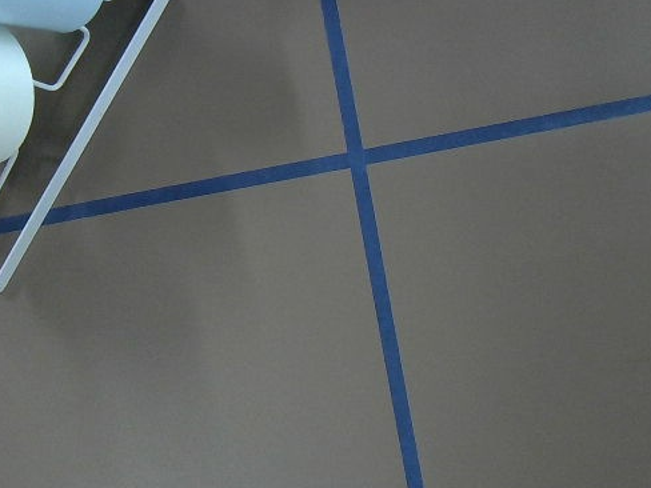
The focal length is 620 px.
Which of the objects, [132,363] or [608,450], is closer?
[608,450]

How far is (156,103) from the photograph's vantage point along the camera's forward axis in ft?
1.32

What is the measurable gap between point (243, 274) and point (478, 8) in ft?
0.73

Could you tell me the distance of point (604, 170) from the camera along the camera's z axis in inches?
14.72

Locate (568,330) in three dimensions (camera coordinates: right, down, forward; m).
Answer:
(0.150, 0.053, 0.376)

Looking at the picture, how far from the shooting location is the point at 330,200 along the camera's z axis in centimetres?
39.2

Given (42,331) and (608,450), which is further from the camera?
(42,331)

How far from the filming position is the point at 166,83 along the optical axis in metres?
0.40

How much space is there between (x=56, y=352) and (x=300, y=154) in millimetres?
205

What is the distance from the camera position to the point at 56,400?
0.41 metres

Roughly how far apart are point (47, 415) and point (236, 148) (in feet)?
0.70

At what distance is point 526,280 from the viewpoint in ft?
1.24

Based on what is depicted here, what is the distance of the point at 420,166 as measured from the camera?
386mm

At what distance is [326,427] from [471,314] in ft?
0.38

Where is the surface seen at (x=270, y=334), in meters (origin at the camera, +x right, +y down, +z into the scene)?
(-0.035, 0.057, 0.397)

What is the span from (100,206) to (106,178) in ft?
0.06

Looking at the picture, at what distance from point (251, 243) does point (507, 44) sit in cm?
20.2

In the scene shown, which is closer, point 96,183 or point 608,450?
point 608,450

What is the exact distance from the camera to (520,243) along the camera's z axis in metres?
0.38

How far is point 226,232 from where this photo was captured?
0.40 m

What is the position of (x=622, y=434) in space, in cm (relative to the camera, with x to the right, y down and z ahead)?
(18.2, 11.7, 37.3)
